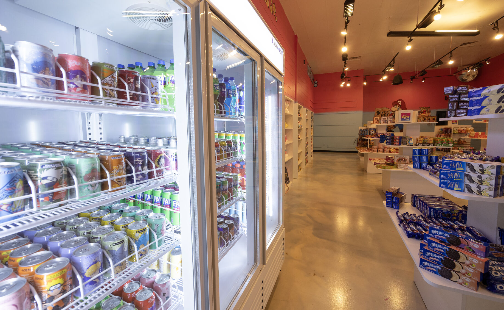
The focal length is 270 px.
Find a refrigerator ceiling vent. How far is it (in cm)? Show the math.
Position in the image: (149, 16)
Opposite edges: (125, 10), (172, 21)
Span in pixels = √((172 - 125)² + (21 - 10)²) = 48 px
True span ≈ 13.6 cm
Depth = focal length · true span / span in pixels = 270 · 13.6 / 48 = 76.5 cm
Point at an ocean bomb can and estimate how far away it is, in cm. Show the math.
Position in the image: (88, 266)
Opposite edges: (88, 293), (89, 243)
Span in pixels = √((89 - 88)² + (293 - 243)²) = 50 px
True span ≈ 11.4 cm
Depth = focal length · true span / span in pixels = 270 · 11.4 / 50 = 61.6 cm
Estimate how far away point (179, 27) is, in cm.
69.8
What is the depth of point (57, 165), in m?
0.549
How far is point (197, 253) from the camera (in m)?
0.731
